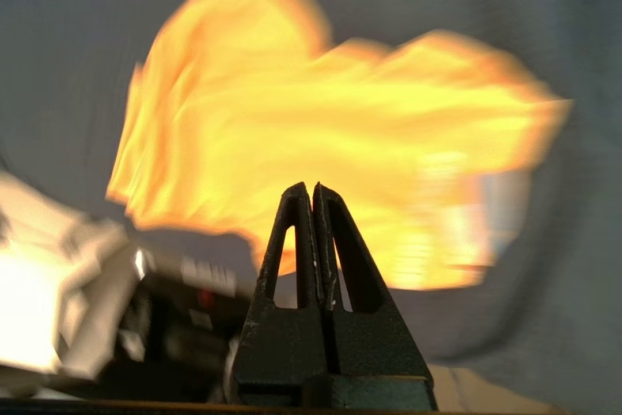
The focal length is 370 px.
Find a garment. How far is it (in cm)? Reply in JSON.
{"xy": [322, 132], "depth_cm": 26.9}
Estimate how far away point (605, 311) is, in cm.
29.4
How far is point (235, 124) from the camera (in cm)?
27.8
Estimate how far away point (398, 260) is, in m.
0.29
